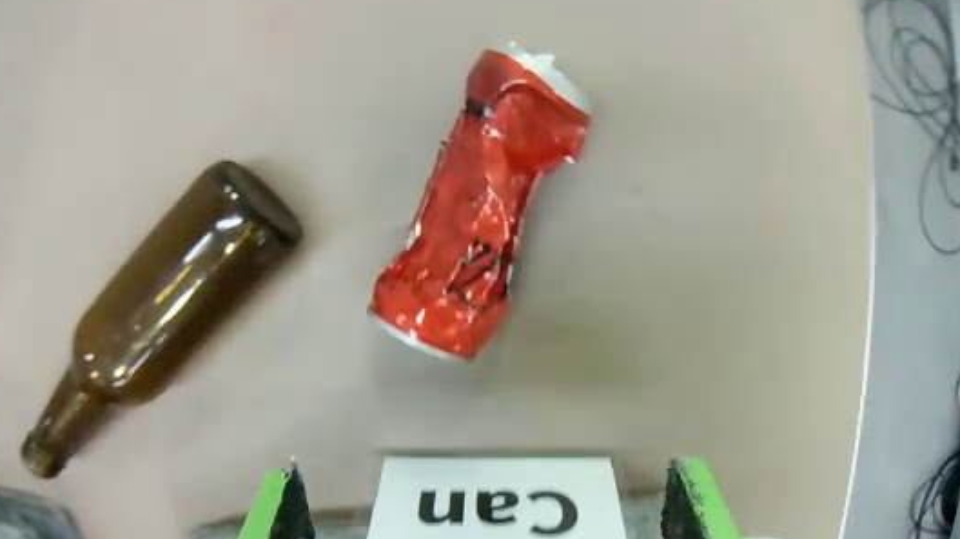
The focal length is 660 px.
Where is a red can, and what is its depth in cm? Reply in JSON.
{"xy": [481, 204], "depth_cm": 26.2}
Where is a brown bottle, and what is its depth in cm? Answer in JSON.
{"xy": [160, 311], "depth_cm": 26.2}
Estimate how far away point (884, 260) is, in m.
1.128
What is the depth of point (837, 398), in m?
0.312
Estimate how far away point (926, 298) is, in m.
1.134
